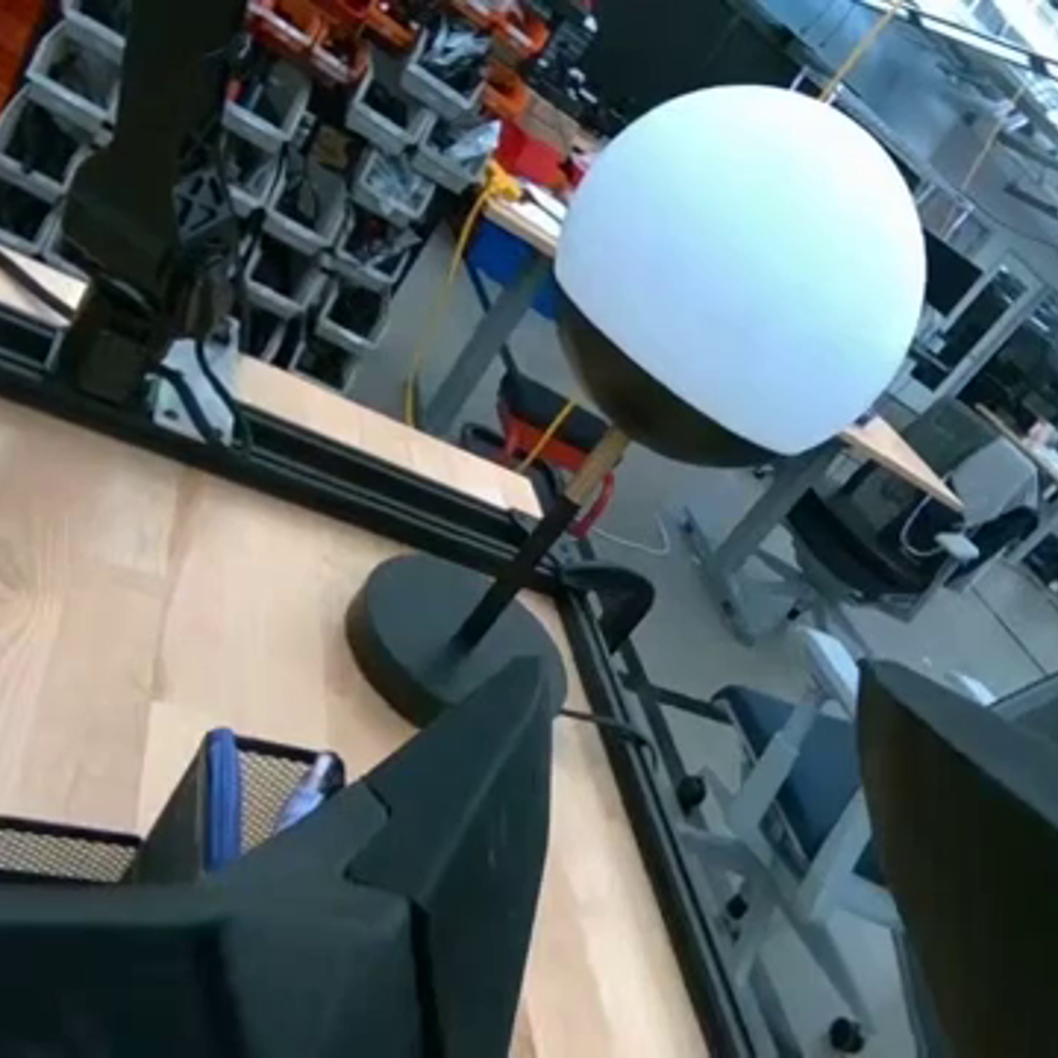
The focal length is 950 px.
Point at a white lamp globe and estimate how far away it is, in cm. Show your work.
Pixel: (742, 274)
Edge pixels: (740, 86), (740, 462)
Size in pixels = 462 - 86 = 376 px
Actual size ≈ 18.4 cm
Depth = focal length * actual size / size in pixels = 950 * 18.4 / 376 = 46.5 cm
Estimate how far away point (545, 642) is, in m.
0.662
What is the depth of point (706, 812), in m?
2.178
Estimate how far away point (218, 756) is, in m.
0.329
